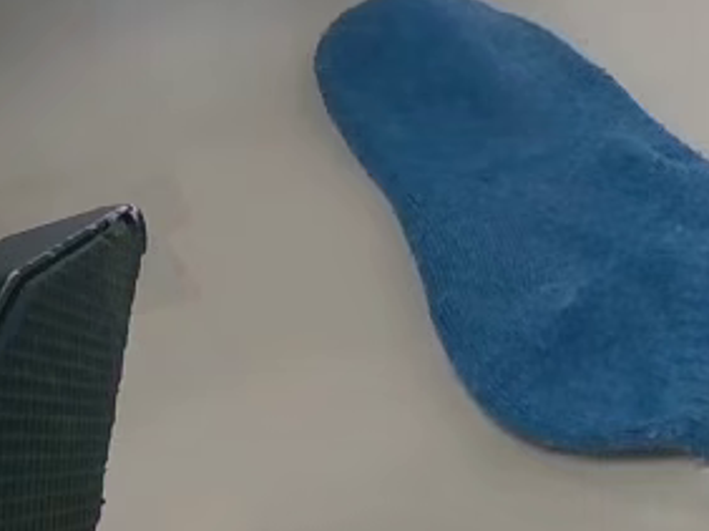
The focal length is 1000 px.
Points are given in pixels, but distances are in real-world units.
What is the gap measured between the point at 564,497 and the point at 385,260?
70 mm

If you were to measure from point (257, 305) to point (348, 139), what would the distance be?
0.06 metres

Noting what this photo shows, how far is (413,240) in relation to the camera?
0.23 m

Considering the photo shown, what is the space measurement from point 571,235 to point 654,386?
0.145 ft

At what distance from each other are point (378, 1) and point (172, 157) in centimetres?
8.4

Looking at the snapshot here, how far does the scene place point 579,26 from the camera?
29.9cm

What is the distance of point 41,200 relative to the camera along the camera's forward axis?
0.820ft

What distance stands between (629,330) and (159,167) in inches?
4.94

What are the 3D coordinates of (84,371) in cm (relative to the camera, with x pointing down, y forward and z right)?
(0.9, 8.7, -2.3)

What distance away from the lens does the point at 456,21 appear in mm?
285

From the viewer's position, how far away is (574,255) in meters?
0.22

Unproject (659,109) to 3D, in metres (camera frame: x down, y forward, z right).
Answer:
(-0.043, 0.265, 0.084)

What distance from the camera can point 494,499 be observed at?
0.601 feet

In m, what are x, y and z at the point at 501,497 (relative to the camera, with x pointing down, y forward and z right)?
(0.041, 0.184, 0.027)

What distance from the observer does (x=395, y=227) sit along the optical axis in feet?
0.78

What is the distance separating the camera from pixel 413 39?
28.4 cm

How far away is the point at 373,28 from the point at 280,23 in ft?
0.11

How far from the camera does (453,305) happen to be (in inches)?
8.54
